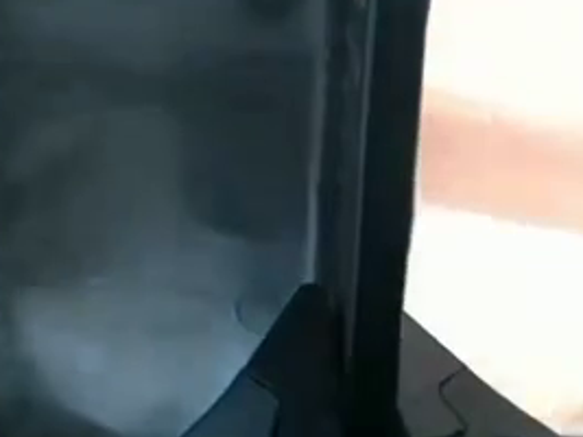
The distance from the camera to the basket located at (280, 370) is 7.5 centimetres.
The range from the camera to the spot at (73, 112) is 20.5 centimetres.
In this image, the depth of the spot at (147, 75) is roughly 19.9 centimetres.
Looking through the camera, the spot at (496, 156) is about 21.9 centimetres away.
The camera's distance to the spot at (3, 195) comes out to 21.6 centimetres.
The spot at (31, 27) is at a depth of 19.9 centimetres.
